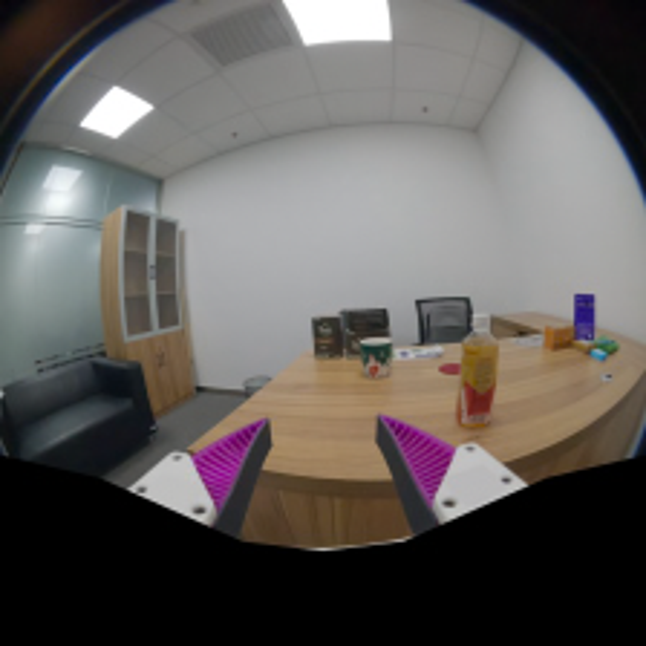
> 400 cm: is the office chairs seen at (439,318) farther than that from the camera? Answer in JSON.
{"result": false}
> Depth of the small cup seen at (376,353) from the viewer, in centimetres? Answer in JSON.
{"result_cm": 64.2}
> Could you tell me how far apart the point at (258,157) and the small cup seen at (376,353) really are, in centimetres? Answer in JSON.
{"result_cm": 227.9}
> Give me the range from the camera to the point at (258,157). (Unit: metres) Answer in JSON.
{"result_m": 1.988}
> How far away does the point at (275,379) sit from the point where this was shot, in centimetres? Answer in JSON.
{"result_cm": 69.7}
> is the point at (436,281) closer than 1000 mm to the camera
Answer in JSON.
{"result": false}
